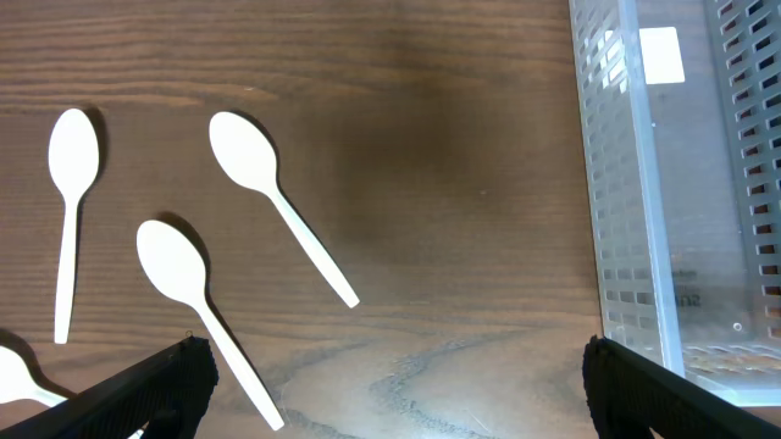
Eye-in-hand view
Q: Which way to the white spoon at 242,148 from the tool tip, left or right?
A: left
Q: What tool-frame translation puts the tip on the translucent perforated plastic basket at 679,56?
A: 21.6 cm right, 5.3 cm up and 25.1 cm forward
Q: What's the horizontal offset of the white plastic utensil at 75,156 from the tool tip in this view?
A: 24.0 cm left
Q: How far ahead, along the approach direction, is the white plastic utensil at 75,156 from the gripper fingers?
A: 21.4 cm
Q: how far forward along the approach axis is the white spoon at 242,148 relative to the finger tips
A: 21.6 cm
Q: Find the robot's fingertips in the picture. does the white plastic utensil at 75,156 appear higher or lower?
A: higher
